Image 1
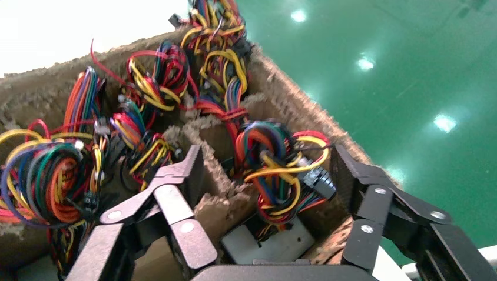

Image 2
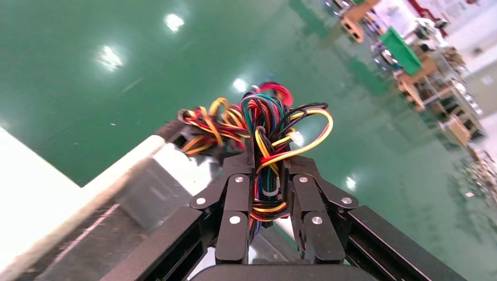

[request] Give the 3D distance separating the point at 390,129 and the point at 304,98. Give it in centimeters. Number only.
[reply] 118.4
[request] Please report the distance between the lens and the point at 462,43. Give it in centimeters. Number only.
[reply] 312.2
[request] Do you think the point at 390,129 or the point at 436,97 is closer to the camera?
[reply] point at 390,129
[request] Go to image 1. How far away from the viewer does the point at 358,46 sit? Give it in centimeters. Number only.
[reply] 158.1
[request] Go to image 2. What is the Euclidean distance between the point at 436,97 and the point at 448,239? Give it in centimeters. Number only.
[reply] 183.0
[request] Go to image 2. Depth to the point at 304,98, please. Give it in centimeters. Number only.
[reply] 202.7
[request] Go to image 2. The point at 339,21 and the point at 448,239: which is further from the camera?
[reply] point at 339,21
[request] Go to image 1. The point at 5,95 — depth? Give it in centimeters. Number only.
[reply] 19.9
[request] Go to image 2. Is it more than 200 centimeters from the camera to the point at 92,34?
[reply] No
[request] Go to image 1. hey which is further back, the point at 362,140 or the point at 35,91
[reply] point at 362,140
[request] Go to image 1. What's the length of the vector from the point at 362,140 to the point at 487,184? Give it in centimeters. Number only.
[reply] 55.2
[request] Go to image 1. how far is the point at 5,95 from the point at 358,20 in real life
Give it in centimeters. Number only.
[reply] 195.8
